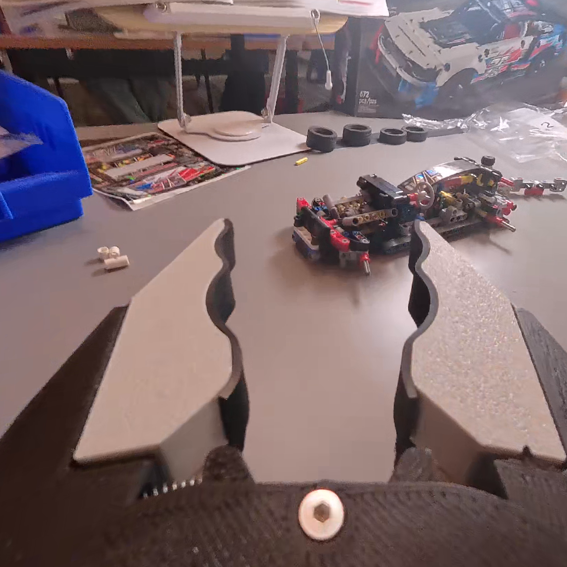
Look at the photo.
Of the two, the point at x=237, y=183 and the point at x=260, y=262, the one nearest the camera is the point at x=260, y=262.
Relative to the camera, the point at x=368, y=75 sits at a depth of 0.632 m.
In the comparison between the point at x=217, y=22 and the point at x=232, y=528, the closer to the camera is the point at x=232, y=528.
Ranking the point at x=416, y=244 and the point at x=165, y=244 by depth, the farther comes out as the point at x=165, y=244.
A straight line from the point at x=368, y=75 to the point at x=165, y=244 would be 0.514 m long.
Straight-line distance, the point at x=260, y=262 to the point at x=237, y=183: 0.160 m.
